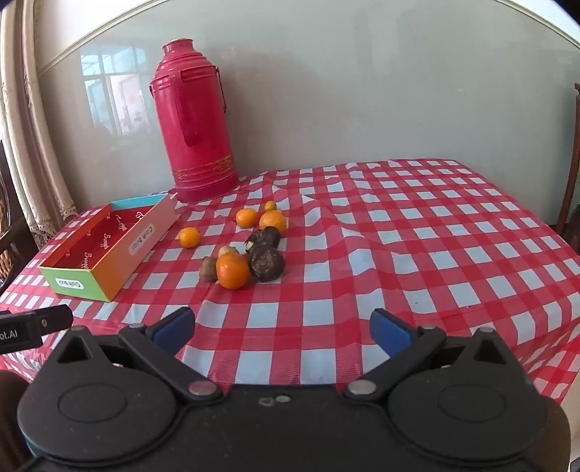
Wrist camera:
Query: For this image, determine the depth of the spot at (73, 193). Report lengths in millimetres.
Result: ~725 mm
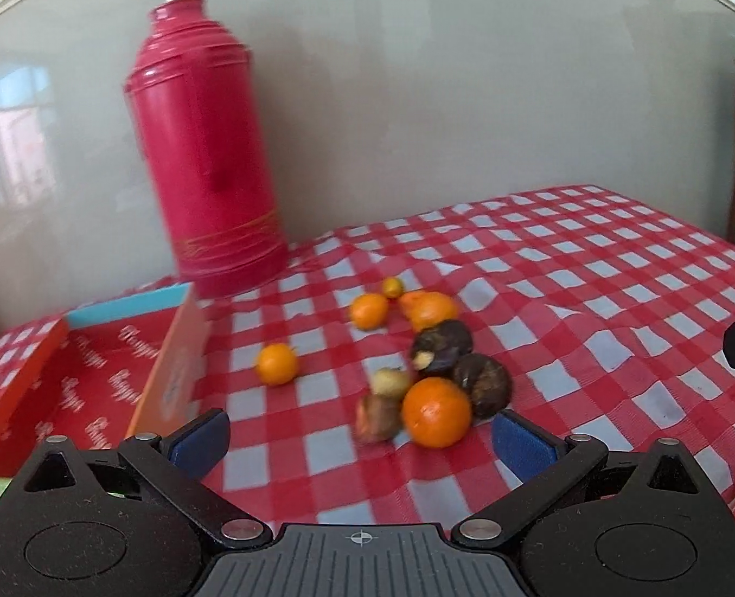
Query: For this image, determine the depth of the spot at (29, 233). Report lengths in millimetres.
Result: ~485 mm
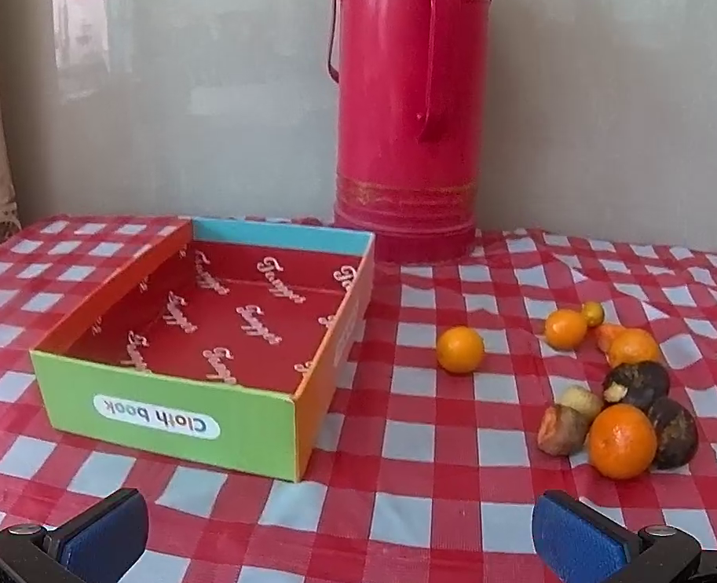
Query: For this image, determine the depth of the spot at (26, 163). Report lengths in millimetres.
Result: ~732 mm
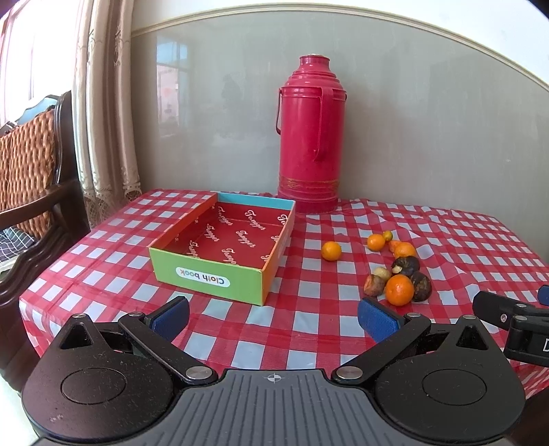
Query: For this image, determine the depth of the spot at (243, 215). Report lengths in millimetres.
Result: ~539 mm
